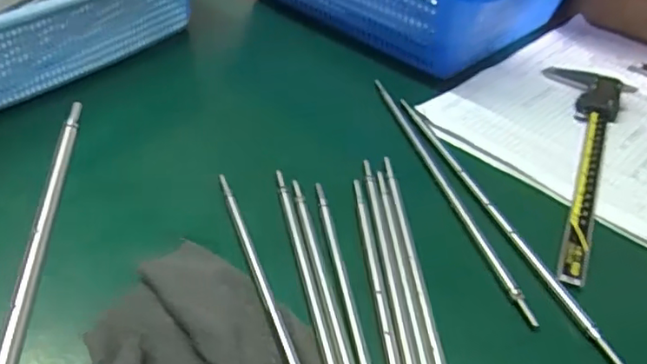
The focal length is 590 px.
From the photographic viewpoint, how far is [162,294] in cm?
34.7

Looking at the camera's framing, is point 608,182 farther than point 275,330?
Yes

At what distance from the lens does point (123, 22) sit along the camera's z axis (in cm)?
52.3

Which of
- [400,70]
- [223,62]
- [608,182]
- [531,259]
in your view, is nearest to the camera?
[531,259]

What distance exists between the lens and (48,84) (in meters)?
0.499

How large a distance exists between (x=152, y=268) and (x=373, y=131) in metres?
0.292

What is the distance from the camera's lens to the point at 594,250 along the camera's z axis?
15.90 inches

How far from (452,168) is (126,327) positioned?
0.871 ft

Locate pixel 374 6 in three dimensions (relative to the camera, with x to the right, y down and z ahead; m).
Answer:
(0.048, -0.166, 0.558)

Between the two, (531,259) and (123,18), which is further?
(123,18)

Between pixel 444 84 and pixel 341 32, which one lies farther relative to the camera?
pixel 341 32

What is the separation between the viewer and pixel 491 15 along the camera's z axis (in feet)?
1.709

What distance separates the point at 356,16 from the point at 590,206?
284 millimetres

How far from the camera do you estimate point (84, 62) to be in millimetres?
515

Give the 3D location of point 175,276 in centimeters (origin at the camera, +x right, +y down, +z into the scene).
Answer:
(-8.9, 5.7, 35.6)

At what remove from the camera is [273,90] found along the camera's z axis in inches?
25.08

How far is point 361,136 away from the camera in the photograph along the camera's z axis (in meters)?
0.591

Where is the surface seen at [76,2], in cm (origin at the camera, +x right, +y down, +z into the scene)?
(-19.8, -14.4, 46.8)

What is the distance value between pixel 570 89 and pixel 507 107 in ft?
0.212

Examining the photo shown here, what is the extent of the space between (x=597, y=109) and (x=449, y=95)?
126 mm

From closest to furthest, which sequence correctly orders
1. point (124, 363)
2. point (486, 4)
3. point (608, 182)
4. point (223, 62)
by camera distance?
point (124, 363), point (608, 182), point (486, 4), point (223, 62)

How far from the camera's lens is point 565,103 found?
531 millimetres

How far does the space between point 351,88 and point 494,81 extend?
136 mm
